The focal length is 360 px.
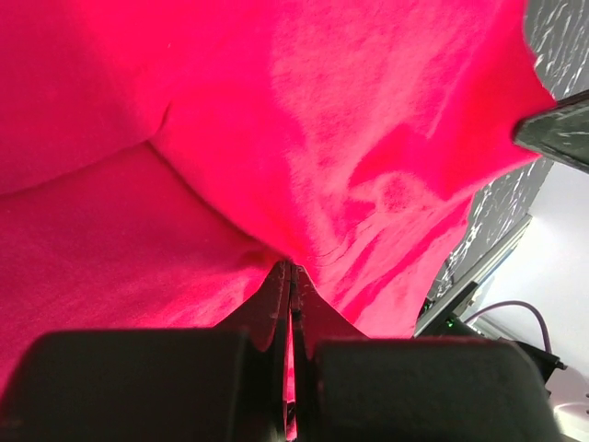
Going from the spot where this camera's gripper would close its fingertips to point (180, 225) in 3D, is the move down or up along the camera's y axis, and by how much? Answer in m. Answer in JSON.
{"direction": "up", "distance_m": 0.019}

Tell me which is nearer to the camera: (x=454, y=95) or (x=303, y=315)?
(x=303, y=315)

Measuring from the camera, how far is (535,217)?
0.656 meters

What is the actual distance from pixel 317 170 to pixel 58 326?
102mm

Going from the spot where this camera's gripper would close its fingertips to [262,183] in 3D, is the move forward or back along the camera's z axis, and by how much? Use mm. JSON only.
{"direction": "back", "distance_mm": 23}

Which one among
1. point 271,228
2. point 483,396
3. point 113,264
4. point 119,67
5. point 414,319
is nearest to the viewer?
point 483,396

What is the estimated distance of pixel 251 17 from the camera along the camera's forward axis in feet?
0.314

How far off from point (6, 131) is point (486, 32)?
8.09 inches

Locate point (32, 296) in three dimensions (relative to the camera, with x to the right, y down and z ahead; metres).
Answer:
(-0.071, 0.019, 0.095)

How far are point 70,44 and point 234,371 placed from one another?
75 millimetres

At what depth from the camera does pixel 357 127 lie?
15.2 centimetres

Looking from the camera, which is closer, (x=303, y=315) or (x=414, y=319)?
(x=303, y=315)

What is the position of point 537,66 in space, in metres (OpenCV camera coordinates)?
(0.192, -0.126, 0.283)

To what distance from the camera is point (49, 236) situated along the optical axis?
9.0 centimetres

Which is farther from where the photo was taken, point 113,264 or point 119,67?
point 113,264

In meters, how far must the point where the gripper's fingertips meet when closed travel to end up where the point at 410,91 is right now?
0.101

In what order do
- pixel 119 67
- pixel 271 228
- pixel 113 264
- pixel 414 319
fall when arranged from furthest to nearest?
1. pixel 414 319
2. pixel 271 228
3. pixel 113 264
4. pixel 119 67

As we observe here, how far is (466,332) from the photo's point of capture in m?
0.489

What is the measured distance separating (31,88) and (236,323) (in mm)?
65

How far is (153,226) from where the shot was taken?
0.364ft

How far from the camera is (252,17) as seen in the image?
0.315 feet

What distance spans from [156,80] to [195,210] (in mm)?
46

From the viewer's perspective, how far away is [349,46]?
0.417 feet

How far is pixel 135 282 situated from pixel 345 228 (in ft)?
0.316

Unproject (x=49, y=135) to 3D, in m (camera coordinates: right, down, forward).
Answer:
(-0.053, -0.019, 0.077)

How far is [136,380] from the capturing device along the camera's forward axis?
0.104 ft

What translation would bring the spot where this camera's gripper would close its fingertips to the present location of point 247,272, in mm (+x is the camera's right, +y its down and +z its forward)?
(-18, 0, 0)
